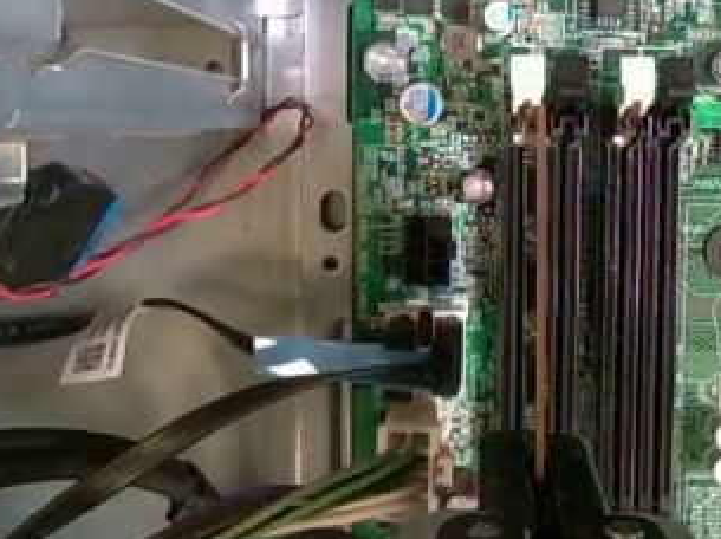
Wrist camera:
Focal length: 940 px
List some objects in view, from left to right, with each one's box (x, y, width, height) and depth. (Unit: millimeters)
- black RAM slot: [494, 144, 40, 286]; 192 mm
- black RAM slot: [548, 113, 41, 320]; 189 mm

